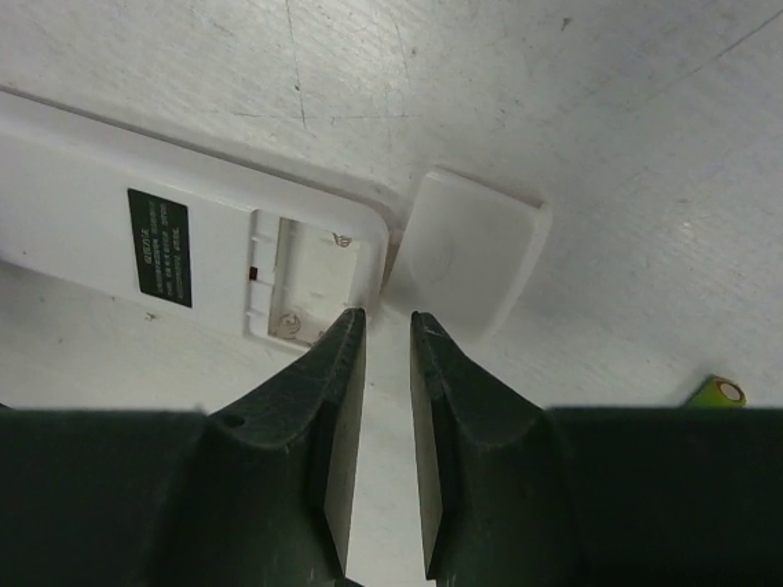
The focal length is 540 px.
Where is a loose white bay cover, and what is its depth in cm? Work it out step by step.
Position in the image: (464, 253)
Endpoints: (403, 238), (527, 281)
Size in the image = sqrt((527 - 403)^2 + (281 - 238)^2) = 131 px
True size ≈ 3.6 cm
Distance from the camera = focal length * true size / size in the image = 540 * 3.6 / 131 = 14.8 cm
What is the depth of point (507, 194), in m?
0.137
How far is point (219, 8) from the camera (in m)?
0.126
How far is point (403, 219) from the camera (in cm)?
14.9
